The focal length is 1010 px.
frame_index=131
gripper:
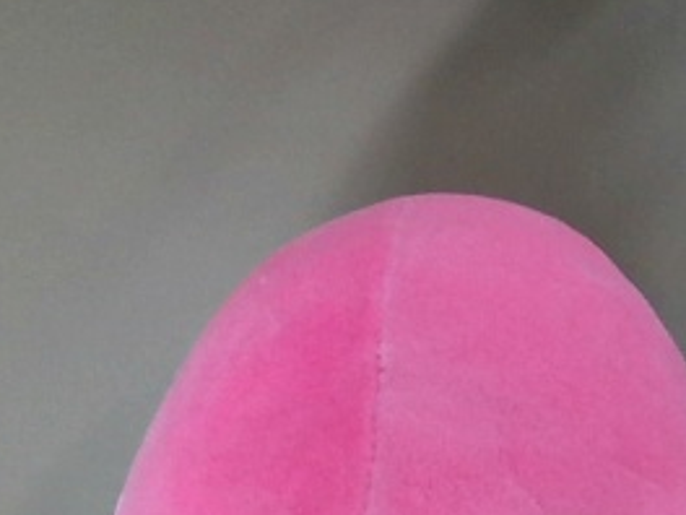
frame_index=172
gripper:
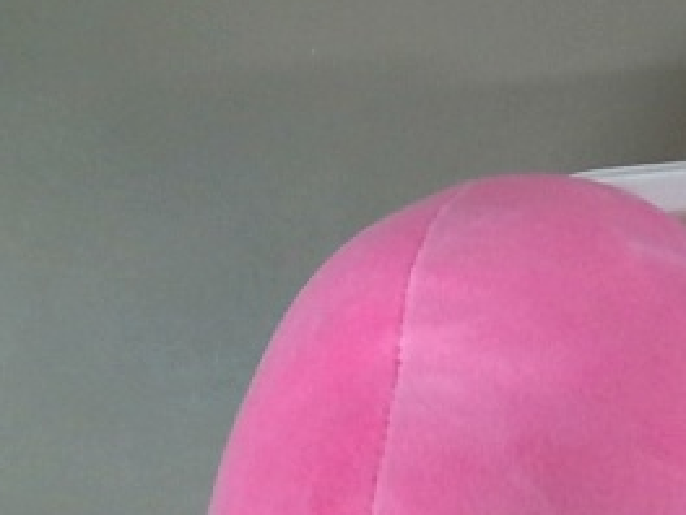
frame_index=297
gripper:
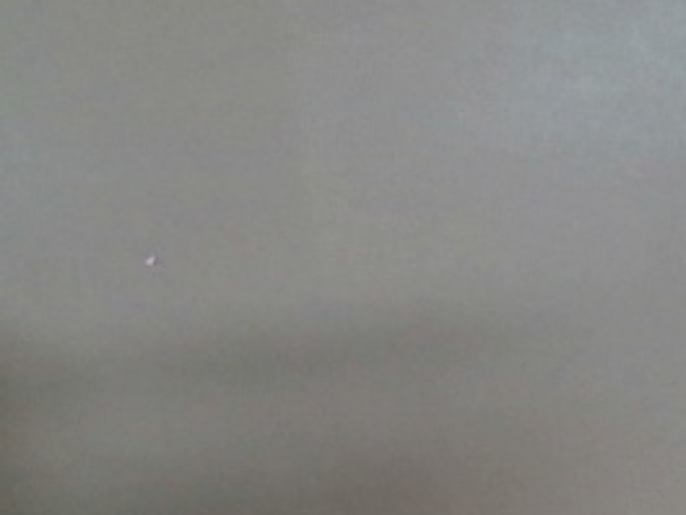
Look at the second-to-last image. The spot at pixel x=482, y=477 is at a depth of 16.8 cm.
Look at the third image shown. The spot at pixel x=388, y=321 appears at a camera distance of 60.2 cm.
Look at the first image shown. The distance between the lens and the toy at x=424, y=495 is 18.6 cm.
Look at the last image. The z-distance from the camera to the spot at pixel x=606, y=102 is 56.8 cm.
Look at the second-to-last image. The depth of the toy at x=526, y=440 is 17.1 cm.
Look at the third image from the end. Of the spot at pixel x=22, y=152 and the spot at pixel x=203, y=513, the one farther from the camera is the spot at pixel x=22, y=152.
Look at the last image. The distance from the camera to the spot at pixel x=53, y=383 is 64.3 cm.
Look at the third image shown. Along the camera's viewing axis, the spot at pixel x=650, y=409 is 57.9 cm out.
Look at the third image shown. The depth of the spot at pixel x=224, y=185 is 61.2 cm.
